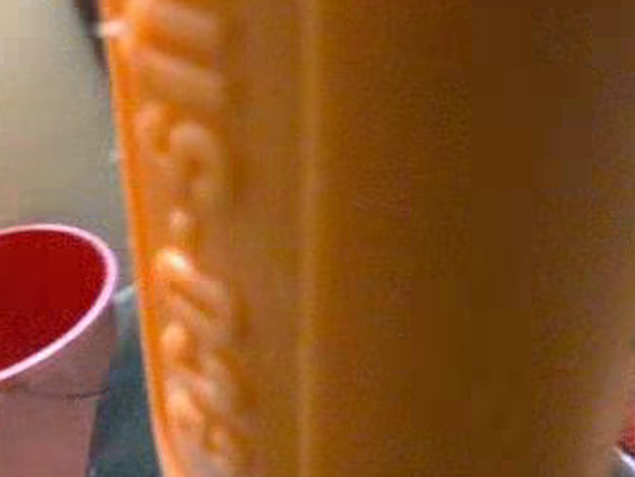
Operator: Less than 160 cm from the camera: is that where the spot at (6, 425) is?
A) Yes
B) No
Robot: A
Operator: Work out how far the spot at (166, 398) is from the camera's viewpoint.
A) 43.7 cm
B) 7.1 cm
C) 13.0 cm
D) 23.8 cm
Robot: B
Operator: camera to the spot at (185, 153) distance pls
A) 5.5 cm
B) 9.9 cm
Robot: A
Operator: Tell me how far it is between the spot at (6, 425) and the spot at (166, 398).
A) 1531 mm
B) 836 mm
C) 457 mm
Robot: B
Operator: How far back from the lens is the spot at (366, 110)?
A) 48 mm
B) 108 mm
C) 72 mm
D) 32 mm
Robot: A
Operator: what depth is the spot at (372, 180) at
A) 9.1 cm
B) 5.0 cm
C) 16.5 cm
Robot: B
